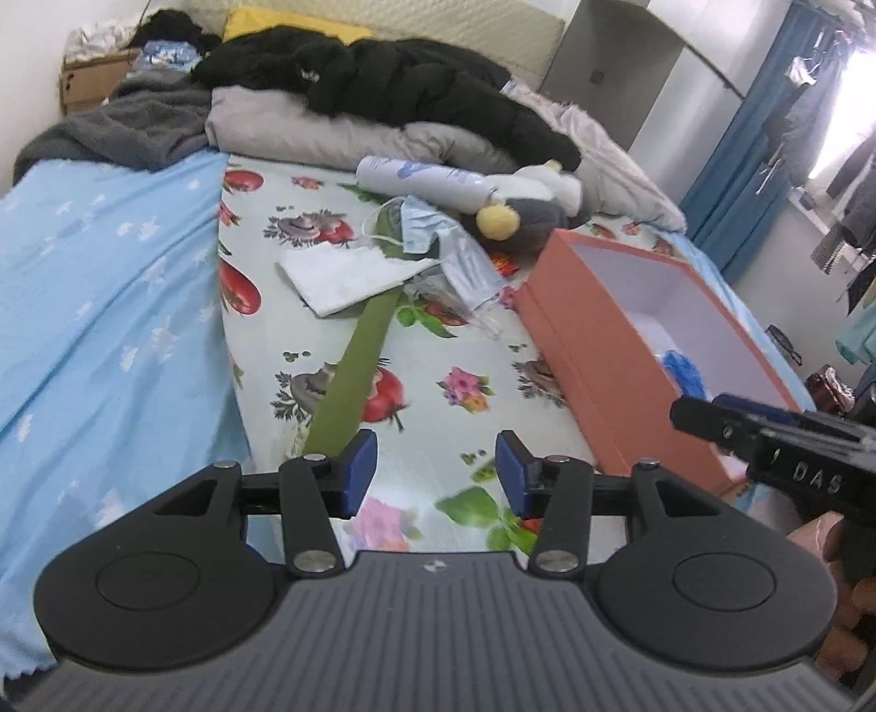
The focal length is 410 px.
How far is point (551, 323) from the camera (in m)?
0.48
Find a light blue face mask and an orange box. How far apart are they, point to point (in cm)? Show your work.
Light blue face mask: at (466, 265), depth ≈ 51.5 cm
Orange box: at (600, 307), depth ≈ 40.8 cm
Gap across the image ≈ 14.8 cm
Depth gap = 51.5 - 40.8 = 10.7 cm
Distance = sqrt(gap across the image^2 + depth gap^2) = sqrt(14.8^2 + 10.7^2) = 18.3 cm
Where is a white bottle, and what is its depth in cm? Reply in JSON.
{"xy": [466, 191], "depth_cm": 54.1}
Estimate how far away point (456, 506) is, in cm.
32.5
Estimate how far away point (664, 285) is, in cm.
61.5
